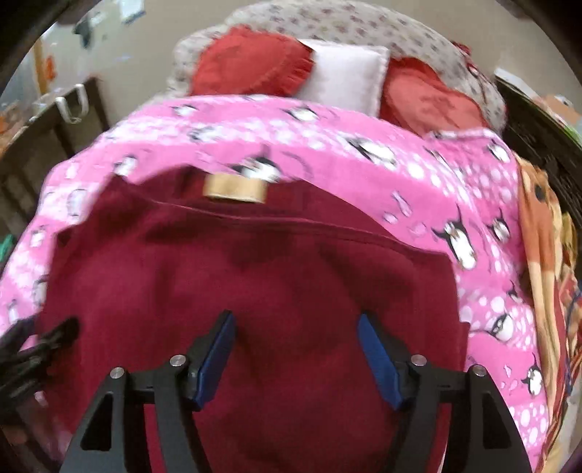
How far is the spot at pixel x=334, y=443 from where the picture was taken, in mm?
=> Maybe 91mm.
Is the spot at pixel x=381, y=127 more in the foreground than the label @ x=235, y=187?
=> No.
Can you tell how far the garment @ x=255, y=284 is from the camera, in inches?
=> I'd say 5.3in.
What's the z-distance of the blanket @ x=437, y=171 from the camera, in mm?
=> It's roughly 183mm from the lens.
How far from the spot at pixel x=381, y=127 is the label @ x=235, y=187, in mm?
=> Looks like 213mm.
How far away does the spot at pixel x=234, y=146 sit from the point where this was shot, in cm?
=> Depth: 19.6cm.
